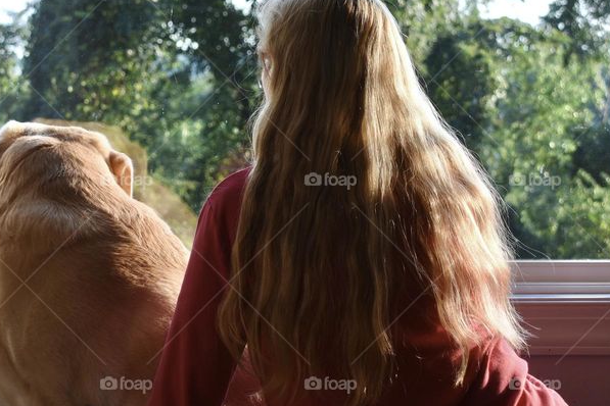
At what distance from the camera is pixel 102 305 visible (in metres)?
1.39

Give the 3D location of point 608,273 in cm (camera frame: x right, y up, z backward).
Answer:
(76, -18, -210)

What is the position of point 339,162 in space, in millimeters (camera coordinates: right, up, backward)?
(51, 59, -1231)

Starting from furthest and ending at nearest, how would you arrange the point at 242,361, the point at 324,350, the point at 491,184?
the point at 491,184 > the point at 242,361 > the point at 324,350

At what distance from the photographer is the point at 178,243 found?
154 cm

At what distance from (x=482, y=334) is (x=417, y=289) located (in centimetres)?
13

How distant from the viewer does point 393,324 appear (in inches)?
48.8

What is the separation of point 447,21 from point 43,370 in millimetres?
1243

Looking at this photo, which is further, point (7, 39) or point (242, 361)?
point (7, 39)

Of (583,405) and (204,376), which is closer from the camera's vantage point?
(204,376)

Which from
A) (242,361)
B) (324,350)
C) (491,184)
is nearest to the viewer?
(324,350)

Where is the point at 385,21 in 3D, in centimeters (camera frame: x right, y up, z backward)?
(12, 28, -130)

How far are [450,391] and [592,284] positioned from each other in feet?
3.23

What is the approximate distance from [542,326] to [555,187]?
14.7 inches

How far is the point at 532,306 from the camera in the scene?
1.93 metres

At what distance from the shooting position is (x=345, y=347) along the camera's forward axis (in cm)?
122

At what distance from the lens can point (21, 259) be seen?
4.63ft

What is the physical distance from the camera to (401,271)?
1235 millimetres

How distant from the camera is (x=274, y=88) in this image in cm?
129

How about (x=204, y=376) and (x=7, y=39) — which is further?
(x=7, y=39)

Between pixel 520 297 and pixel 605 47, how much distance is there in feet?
2.15

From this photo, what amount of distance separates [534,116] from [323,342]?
1093mm

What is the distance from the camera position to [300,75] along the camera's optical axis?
1.25 meters
